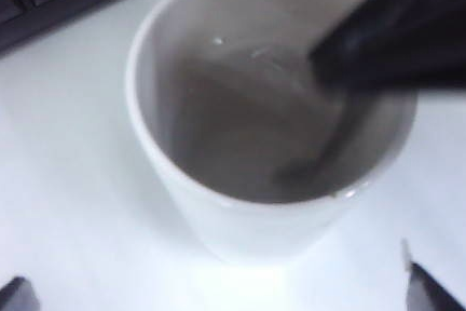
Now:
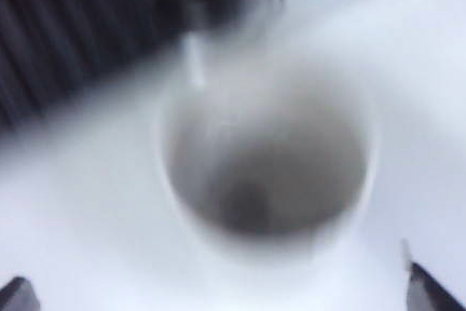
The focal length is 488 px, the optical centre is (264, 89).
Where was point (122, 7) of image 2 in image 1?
out of view
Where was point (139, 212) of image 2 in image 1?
[111, 143]
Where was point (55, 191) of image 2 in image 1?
[9, 117]
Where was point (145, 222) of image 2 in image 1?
[117, 156]
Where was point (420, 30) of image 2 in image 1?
out of view
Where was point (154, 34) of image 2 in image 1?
out of view
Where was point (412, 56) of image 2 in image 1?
out of view
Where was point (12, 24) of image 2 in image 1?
out of view
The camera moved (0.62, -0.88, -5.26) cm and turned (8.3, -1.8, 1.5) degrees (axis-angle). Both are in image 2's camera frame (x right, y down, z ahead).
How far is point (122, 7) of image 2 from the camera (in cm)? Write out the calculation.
In image 1: out of view, so can't triangulate
Depth ≈ 37.0 cm
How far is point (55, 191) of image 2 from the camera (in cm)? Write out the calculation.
In image 1: (9, 117)
Lens distortion: small
Corrected for the turn = (9, 117) rotated by (-8.3, 1.8, -1.5) degrees = (25, 195)
Disparity in x = 25 - 55 = -30 px
Pixels from centre = 25 - 264 = -239 px
Depth = (focal length · move right - pixels from centre · move ahead) / disparity = (488 · 0.62 - (-239) · (-5.26)) / (-30) = (302.56 - 1257.14) / (-30) = -954.58 / (-30) = 31.8 cm
